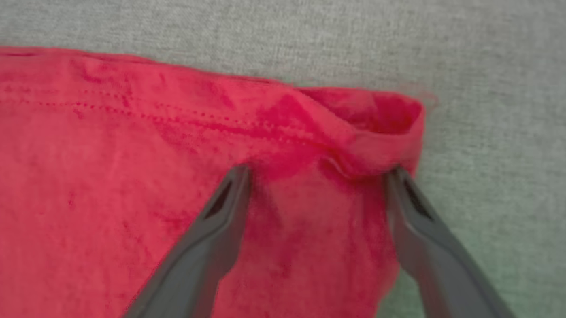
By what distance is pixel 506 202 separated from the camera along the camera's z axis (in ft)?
0.37

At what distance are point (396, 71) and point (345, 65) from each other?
2.0 centimetres

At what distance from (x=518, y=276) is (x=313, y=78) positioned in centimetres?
10.2

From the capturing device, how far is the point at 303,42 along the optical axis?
13.1cm

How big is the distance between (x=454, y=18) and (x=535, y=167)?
6.3cm

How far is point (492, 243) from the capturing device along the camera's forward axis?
110 millimetres

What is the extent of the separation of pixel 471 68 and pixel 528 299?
85mm

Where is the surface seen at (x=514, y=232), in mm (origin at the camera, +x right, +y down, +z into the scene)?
(81, 26, 110)

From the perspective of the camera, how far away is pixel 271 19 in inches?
5.18

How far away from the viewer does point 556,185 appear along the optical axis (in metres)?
0.11

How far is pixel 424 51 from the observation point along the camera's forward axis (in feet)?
0.41

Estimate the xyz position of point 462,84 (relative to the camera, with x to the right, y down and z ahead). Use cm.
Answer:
(6.9, -2.9, 12.2)

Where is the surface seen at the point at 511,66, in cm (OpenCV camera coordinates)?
(8.7, -3.5, 11.9)

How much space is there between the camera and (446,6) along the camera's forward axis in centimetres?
11.8

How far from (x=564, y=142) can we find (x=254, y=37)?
123mm

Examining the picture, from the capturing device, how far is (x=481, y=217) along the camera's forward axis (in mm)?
112

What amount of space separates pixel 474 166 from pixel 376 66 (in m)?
0.05

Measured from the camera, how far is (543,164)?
11.2cm
